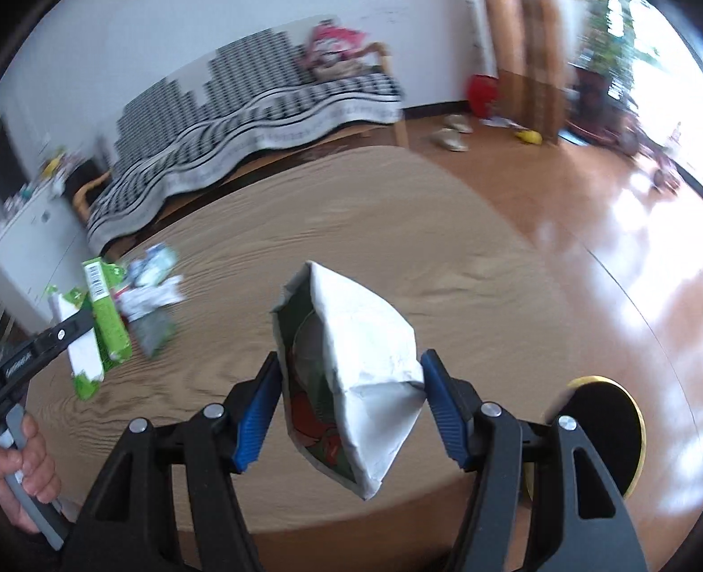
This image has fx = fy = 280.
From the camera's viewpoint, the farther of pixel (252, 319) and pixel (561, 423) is pixel (252, 319).
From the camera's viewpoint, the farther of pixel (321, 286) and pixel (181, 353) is pixel (181, 353).
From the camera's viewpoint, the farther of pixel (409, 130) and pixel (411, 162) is pixel (409, 130).
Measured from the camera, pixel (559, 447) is 2.0 inches away.
